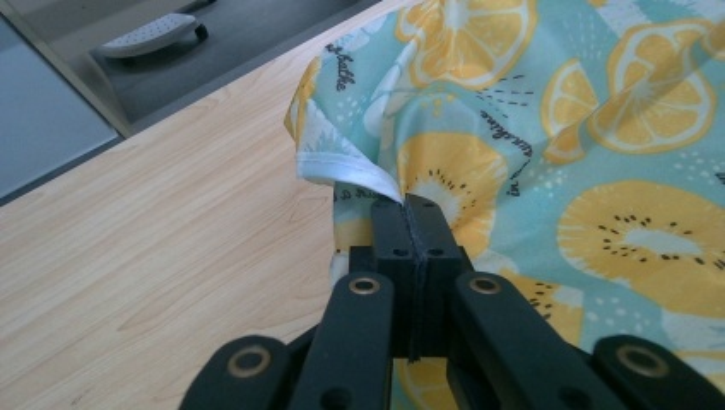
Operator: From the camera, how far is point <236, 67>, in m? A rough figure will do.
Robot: Looking through the camera, point <236, 67> is about 1.45m away.
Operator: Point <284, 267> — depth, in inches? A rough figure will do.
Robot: The range from the camera to point <284, 267> is 10in.
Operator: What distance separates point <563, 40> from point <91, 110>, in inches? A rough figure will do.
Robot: The segment joining point <563, 40> and point <91, 110> has a length of 53in.
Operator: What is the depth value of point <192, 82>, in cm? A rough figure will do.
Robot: The camera sees point <192, 82> at a depth of 144cm.
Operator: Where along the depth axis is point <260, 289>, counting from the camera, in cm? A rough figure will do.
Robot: Along the camera's viewing axis, point <260, 289> is 24cm out.
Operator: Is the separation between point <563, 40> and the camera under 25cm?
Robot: yes
